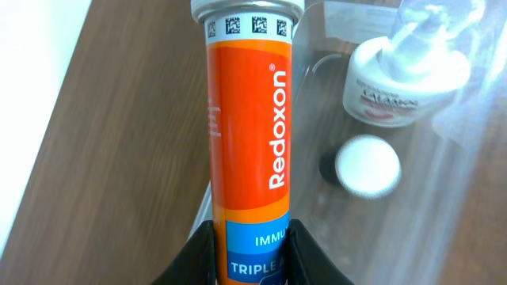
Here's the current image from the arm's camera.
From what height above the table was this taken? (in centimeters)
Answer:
25.7
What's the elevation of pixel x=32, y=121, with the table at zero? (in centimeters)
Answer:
2.2
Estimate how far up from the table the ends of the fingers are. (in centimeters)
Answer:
16.3
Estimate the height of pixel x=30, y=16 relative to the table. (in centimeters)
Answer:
6.4
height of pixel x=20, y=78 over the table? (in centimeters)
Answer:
5.2
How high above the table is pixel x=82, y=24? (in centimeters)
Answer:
0.0
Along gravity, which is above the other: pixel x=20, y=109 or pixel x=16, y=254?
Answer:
pixel x=20, y=109
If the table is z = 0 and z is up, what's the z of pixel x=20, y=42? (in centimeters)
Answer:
6.4
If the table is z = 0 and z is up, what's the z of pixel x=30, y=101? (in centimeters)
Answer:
3.2
